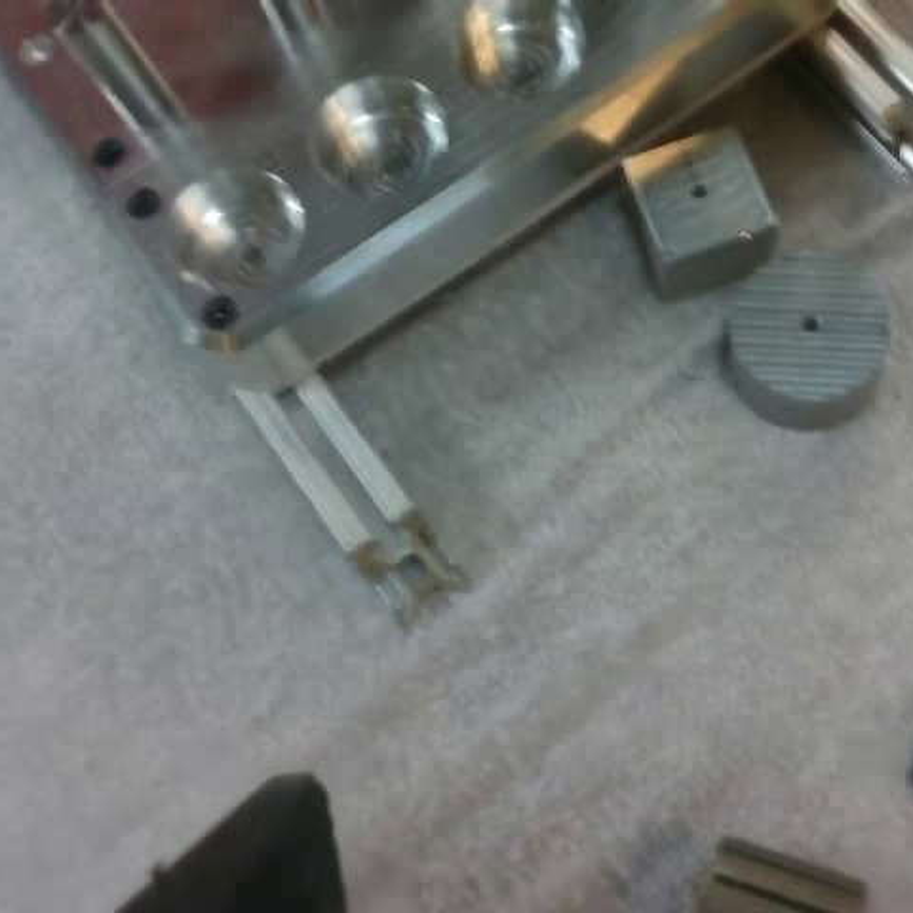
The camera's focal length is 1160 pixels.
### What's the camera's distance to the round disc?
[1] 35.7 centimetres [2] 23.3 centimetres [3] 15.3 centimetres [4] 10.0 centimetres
1

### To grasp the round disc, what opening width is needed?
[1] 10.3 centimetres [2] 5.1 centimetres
2

